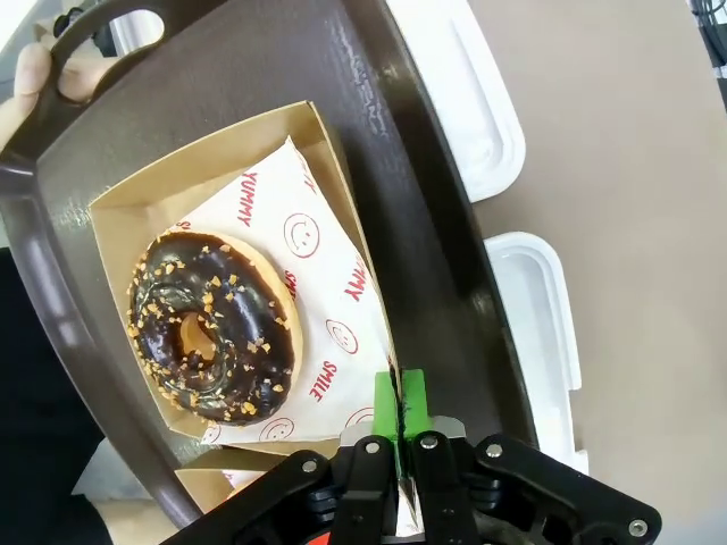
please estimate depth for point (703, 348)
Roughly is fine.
35cm
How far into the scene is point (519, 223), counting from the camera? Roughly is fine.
37cm
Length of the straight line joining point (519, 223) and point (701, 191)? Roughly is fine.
21cm
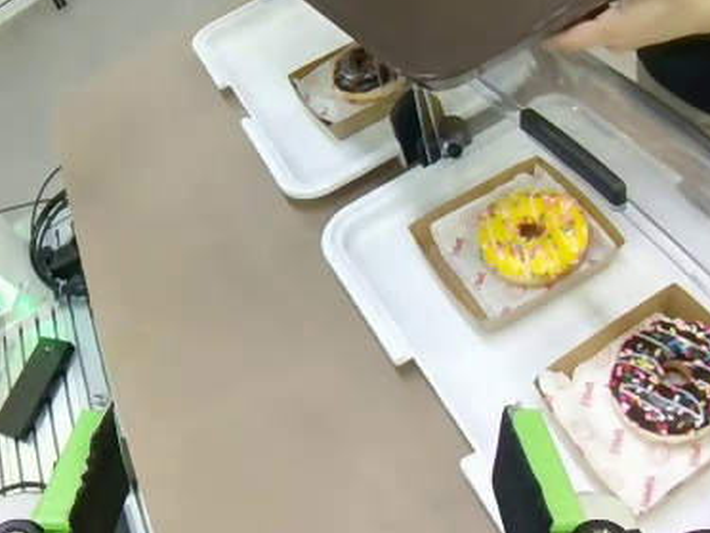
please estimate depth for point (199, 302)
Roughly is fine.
67cm
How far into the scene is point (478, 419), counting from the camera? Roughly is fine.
51cm
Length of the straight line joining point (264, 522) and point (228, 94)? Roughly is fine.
58cm
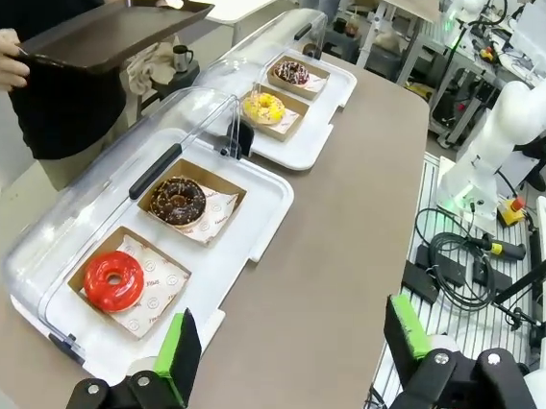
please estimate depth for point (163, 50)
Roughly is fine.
158cm
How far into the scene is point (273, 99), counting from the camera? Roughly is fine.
77cm
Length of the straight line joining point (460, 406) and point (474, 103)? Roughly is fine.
261cm
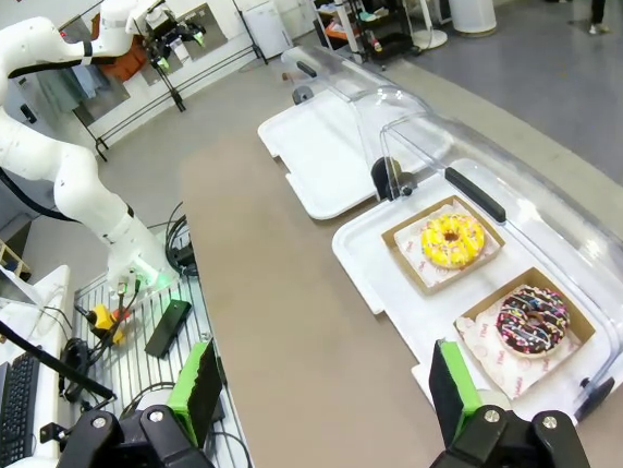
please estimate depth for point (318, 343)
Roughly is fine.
55cm
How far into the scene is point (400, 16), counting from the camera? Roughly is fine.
296cm
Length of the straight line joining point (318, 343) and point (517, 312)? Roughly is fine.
28cm
